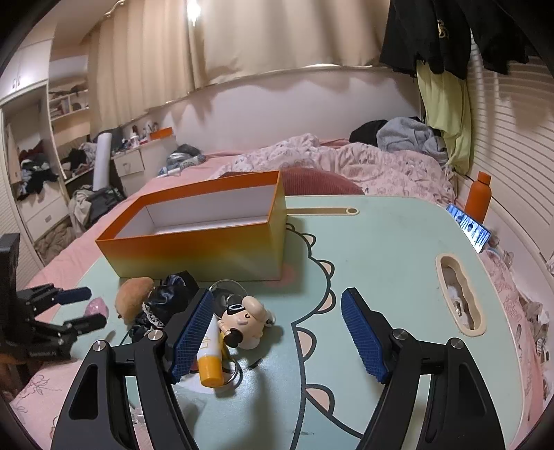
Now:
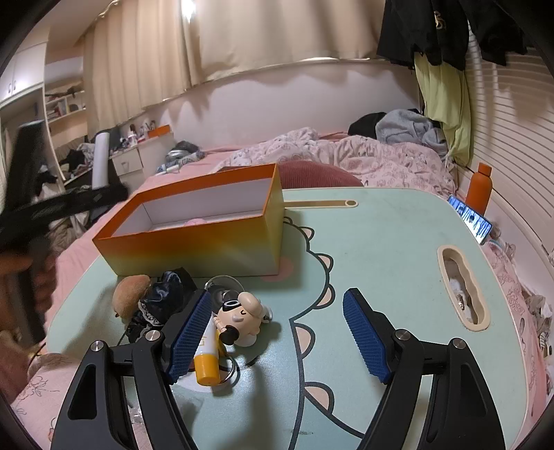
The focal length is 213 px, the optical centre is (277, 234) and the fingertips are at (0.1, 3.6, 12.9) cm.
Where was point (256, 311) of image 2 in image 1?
[260, 315]
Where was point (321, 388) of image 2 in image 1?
[322, 390]
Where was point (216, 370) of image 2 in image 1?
[220, 372]
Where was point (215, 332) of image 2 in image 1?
[219, 335]
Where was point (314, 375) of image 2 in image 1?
[315, 377]
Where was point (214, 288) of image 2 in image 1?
[218, 291]
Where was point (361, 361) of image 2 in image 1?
[360, 363]
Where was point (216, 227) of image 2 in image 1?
[221, 232]
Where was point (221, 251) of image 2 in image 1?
[225, 256]
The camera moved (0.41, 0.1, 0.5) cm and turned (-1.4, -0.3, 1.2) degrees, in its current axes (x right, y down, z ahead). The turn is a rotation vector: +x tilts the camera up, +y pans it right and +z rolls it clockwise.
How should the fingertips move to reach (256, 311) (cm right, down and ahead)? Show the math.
Same point in image 1: (260, 315)
Lens distortion: small
Corrected for the turn = (260, 315) rotated by (1.4, 0.3, -1.2) degrees = (263, 309)
Shift in x = 263 - 256 = 7 px, too small to triangulate
Depth by eye ≈ 14.0 cm
Right of the camera ≈ -1.5 cm
Down from the camera ≈ 5.3 cm
From the fingertips = (right, down, depth) - fingertips = (-1.5, 5.3, 14.0) - (0.1, 3.6, 12.9) = (-1.6, 1.7, 1.1) cm
Between the fingers? no
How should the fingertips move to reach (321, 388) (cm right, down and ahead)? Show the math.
Same point in image 1: (322, 390)
Lens distortion: too large to triangulate
Depth by eye ≈ 11.2 cm
Right of the camera ≈ 2.9 cm
Down from the camera ≈ 10.2 cm
From the fingertips = (right, down, depth) - fingertips = (2.9, 10.2, 11.2) - (0.1, 3.6, 12.9) = (2.8, 6.6, -1.7) cm
Between the fingers? no
